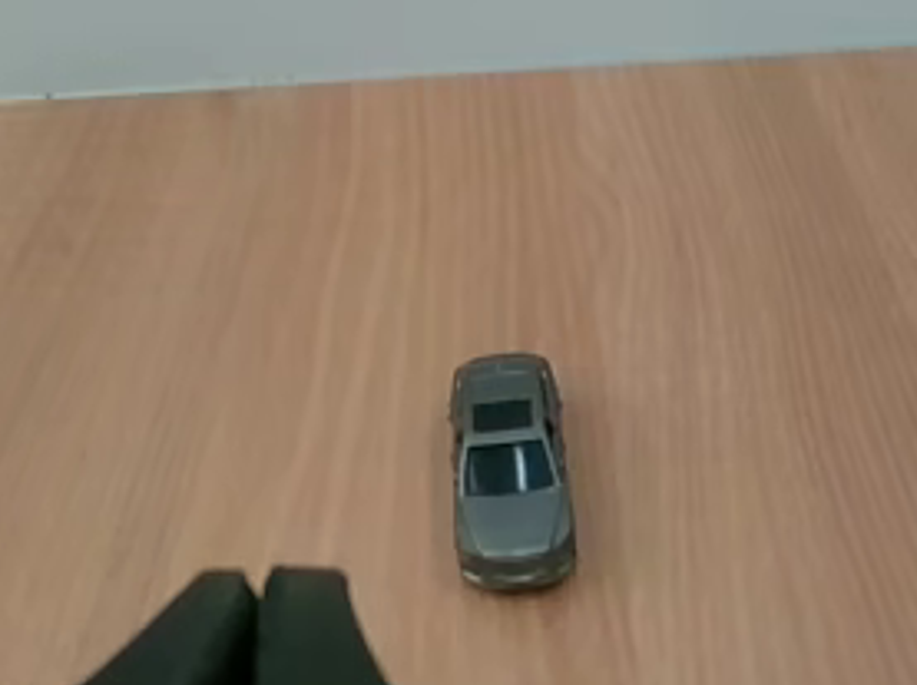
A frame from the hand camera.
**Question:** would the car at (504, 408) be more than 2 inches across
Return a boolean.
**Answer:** False

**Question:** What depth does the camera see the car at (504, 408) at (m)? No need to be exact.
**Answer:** Approximately 0.30 metres.

